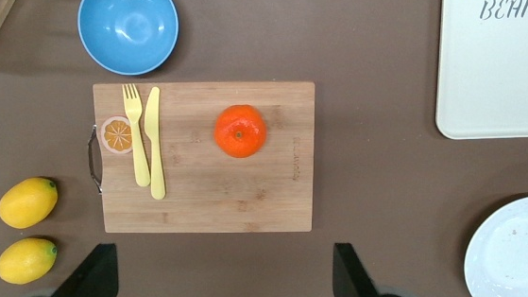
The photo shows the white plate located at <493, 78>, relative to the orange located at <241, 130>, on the right.
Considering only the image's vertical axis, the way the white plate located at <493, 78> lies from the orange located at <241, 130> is up.
